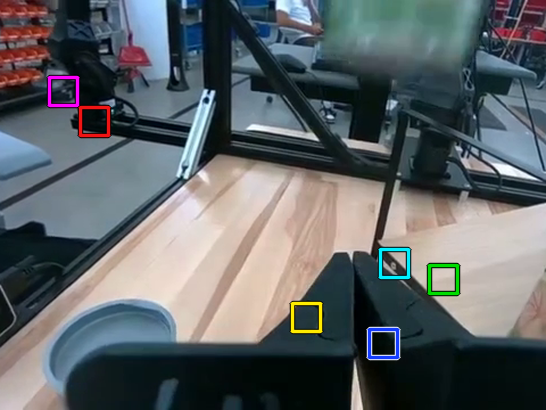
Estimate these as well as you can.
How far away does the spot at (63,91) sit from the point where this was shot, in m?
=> 3.632 m.
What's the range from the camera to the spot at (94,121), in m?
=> 0.713 m.
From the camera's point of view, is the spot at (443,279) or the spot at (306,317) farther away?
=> The spot at (443,279).
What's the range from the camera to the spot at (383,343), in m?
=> 0.066 m.
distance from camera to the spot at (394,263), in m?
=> 0.347 m.
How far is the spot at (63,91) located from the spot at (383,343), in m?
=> 4.210 m.
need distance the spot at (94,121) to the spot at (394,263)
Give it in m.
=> 0.611 m.
